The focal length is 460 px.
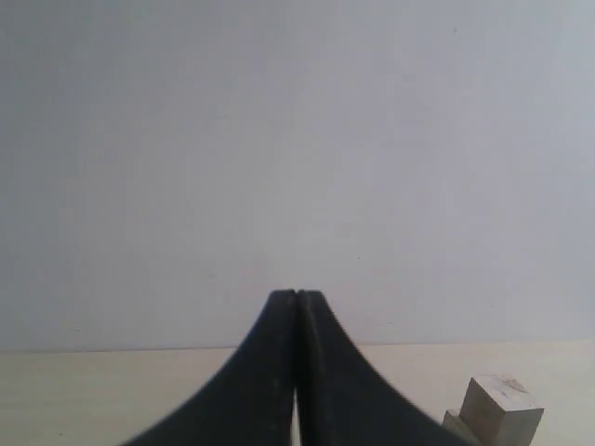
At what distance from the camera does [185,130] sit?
0.605 meters

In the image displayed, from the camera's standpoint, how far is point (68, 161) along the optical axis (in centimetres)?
58.3

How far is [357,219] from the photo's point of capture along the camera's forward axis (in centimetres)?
70.9

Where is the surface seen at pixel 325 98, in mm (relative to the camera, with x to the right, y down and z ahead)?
(42, -144, 637)

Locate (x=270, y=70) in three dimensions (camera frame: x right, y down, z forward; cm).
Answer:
(-3.4, -17.5, 60.7)

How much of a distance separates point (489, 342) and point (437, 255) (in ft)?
0.811

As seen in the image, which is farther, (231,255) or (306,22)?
(231,255)

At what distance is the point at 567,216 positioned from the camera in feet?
2.657

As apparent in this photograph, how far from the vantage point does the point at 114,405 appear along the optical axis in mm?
576

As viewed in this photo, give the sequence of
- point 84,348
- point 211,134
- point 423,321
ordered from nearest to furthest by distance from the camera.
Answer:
point 211,134, point 84,348, point 423,321

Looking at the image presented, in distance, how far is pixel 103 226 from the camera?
61.8 cm

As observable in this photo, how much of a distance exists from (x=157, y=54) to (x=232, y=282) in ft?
1.104

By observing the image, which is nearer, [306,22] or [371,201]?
[306,22]

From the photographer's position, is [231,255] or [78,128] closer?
[78,128]

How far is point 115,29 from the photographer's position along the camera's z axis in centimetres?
55.2

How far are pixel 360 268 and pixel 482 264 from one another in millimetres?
227

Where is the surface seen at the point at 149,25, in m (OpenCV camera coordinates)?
(-0.177, -0.214, 0.558)

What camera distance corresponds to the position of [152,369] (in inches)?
25.65

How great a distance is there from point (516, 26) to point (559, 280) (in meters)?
0.475

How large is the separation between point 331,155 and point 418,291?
29.7cm

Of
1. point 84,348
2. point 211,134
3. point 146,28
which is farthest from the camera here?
point 84,348

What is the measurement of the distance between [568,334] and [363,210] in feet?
1.803

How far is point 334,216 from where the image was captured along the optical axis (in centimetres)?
69.8
